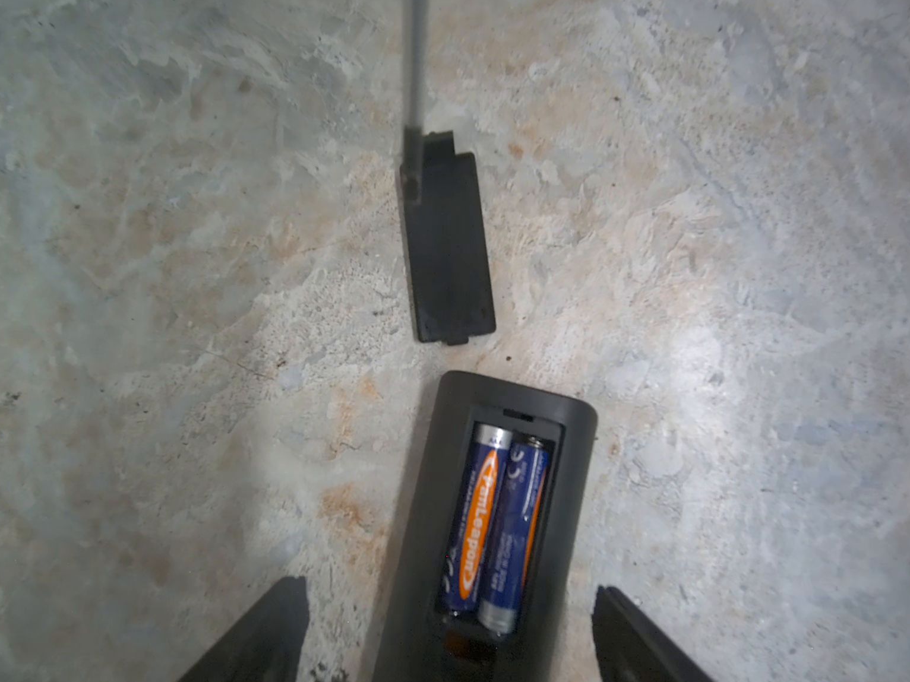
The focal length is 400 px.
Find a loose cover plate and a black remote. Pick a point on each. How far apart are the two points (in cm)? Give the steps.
Loose cover plate: at (449, 252), depth ≈ 12.2 cm
Black remote: at (430, 511), depth ≈ 10.5 cm
Gap across the image ≈ 6.9 cm
Depth gap = 12.2 - 10.5 = 1.7 cm
Total distance = √(gap across the image² + depth gap²) = √(6.9² + 1.7²) = 7.1 cm
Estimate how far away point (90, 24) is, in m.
0.141
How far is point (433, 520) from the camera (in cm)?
10.4
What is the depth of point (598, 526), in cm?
11.5
